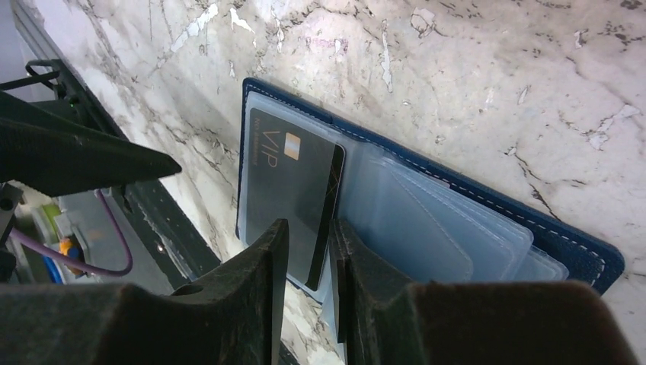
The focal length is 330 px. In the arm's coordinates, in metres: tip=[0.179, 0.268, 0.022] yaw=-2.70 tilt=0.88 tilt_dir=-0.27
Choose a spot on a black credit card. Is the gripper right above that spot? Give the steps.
Black credit card: pixel (295, 163)
Going straight down, the gripper lands at: (316, 222)
Offset right in the picture ≈ -0.012 m
Offset up in the picture ≈ 0.027 m
Picture right, in the arm's axes = (cos(yaw), sin(yaw)) = (cos(-2.70), sin(-2.70)) = (-0.904, -0.427)
Picture up, in the arm's axes = (-sin(yaw), cos(yaw)) = (0.427, -0.904)
Move = offset right * picture right + offset up * picture up = -0.012 * (-0.904, -0.427) + 0.027 * (0.427, -0.904) = (0.022, -0.019) m
Target = tip + move = (0.179, 0.268) + (0.022, -0.019) = (0.201, 0.249) m
Distance to move = sqrt(0.022^2 + (-0.019)^2) = 0.029 m
Lined up (within 0.02 m)? 0.029 >= 0.02, so no
